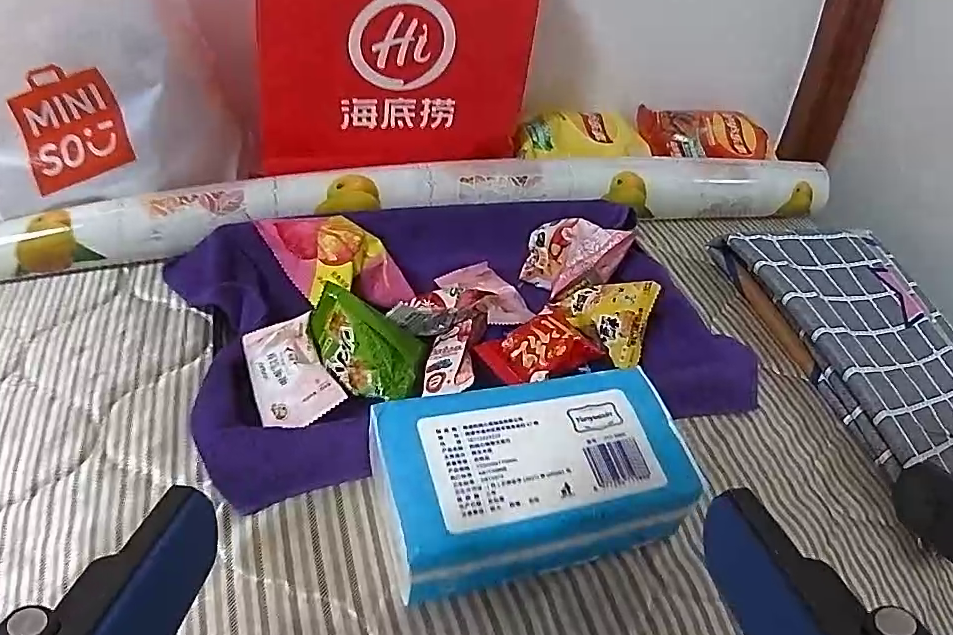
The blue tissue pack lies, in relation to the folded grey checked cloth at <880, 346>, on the left side of it in the image.
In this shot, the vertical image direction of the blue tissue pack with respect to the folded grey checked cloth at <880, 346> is down.
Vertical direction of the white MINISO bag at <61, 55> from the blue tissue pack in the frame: up
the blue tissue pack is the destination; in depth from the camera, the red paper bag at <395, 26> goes closer
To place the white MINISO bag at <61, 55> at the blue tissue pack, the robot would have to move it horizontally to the right in the image.
